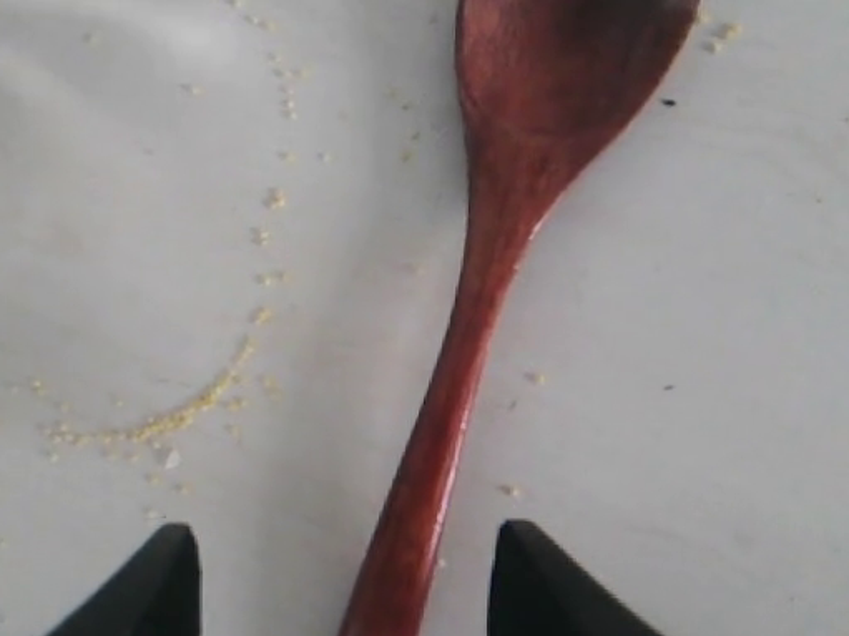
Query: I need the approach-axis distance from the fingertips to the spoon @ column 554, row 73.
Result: 61 mm.
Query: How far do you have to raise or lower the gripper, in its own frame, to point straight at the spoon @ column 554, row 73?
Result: 69 mm up.
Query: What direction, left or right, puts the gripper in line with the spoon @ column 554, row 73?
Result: Right.
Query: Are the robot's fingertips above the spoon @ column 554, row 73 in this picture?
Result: No.
